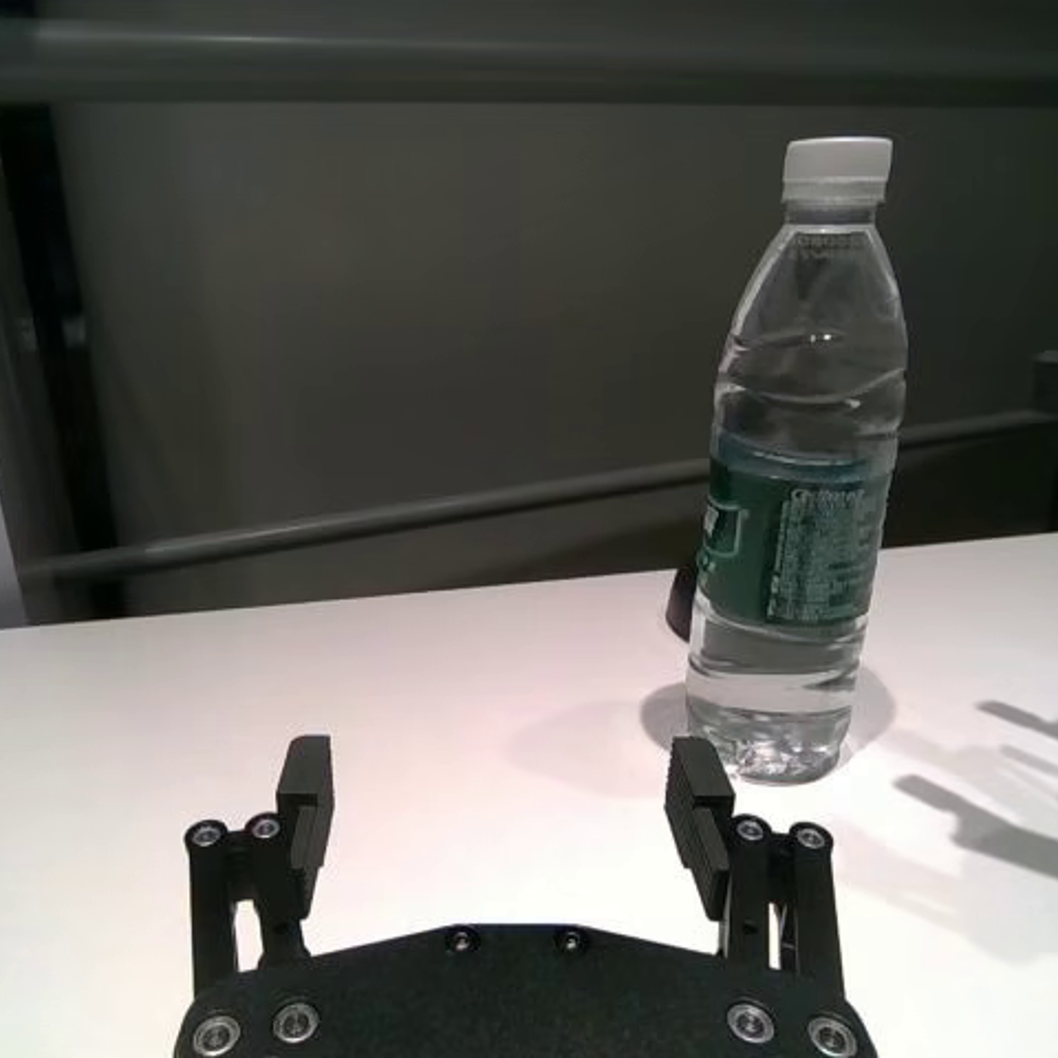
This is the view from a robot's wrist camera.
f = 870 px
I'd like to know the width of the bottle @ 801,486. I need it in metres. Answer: Approximately 0.059 metres.
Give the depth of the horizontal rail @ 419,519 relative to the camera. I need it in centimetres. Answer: Approximately 73.5 centimetres.
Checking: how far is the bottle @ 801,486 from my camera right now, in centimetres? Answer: Approximately 27.5 centimetres.
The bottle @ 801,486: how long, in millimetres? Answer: Approximately 219 millimetres.
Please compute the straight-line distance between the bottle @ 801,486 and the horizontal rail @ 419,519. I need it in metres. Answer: Approximately 0.481 metres.
